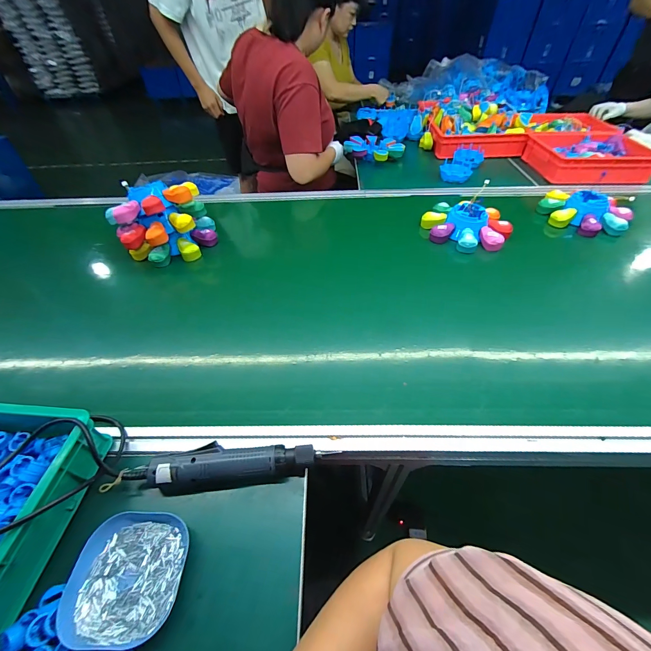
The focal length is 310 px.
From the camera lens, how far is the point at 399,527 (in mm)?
1010

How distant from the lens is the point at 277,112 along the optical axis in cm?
98.7

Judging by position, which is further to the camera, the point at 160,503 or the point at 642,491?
the point at 642,491

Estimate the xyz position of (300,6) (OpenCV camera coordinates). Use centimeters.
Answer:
(-7.4, -94.0, 91.9)

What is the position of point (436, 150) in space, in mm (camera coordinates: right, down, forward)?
(460, -723, 1290)

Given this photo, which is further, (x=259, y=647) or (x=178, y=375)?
(x=178, y=375)

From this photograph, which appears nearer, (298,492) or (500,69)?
(298,492)

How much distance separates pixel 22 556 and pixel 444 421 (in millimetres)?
567

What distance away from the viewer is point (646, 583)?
1025 mm

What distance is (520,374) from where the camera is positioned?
0.546 meters

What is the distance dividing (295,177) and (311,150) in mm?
101

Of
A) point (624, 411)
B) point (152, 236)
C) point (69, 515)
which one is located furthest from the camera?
point (152, 236)

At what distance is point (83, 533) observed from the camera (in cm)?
42.2

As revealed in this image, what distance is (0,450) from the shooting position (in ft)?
1.577

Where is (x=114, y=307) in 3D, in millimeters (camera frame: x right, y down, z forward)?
(-1050, -91, 1554)

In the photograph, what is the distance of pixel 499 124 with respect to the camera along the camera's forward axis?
1.304 metres

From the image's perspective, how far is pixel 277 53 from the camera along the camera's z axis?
919 millimetres

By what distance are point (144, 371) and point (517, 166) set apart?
4.764 ft

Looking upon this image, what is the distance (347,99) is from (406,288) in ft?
3.819

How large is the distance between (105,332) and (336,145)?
1.358 meters

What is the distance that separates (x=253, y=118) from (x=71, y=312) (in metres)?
1.115

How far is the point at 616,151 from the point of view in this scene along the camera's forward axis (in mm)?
1129

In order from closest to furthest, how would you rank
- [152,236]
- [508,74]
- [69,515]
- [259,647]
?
[259,647]
[69,515]
[152,236]
[508,74]
